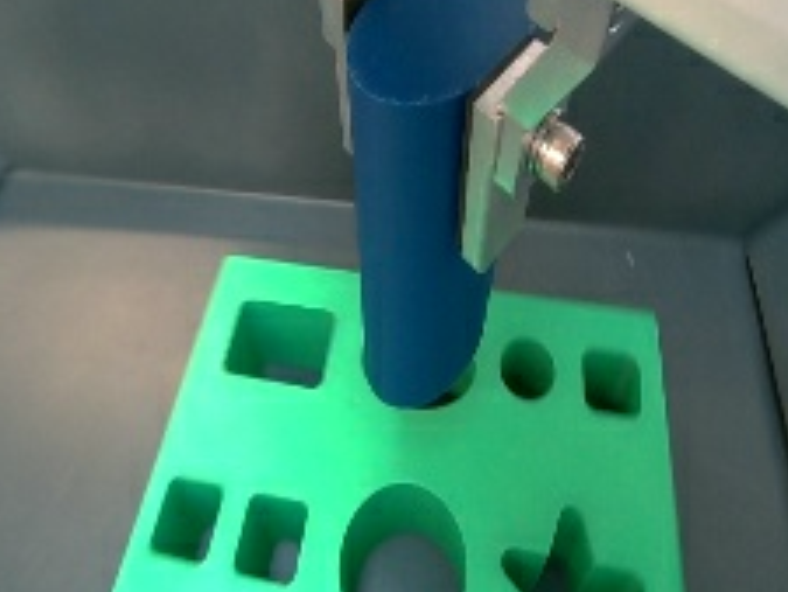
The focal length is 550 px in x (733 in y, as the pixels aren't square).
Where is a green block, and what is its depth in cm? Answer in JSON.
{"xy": [544, 488], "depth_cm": 23.8}
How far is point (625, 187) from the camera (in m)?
0.348
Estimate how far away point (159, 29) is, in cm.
33.8
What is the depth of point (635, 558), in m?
0.223
